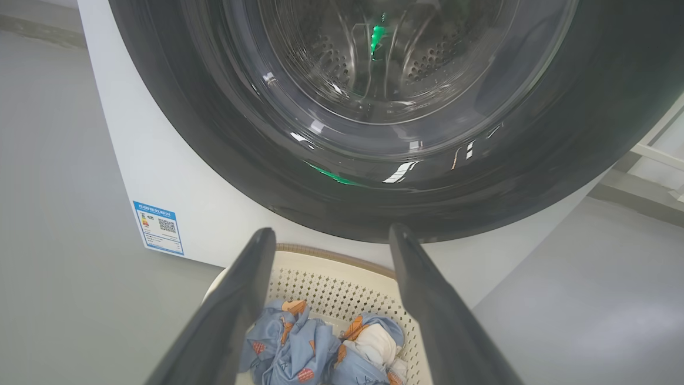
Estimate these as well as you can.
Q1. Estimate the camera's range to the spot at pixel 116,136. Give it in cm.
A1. 36.2

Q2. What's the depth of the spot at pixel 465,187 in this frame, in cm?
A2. 30.5

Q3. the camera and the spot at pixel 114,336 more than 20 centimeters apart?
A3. Yes.

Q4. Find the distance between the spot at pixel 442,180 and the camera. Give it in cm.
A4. 31.2

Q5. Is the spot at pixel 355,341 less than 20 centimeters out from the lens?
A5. No.

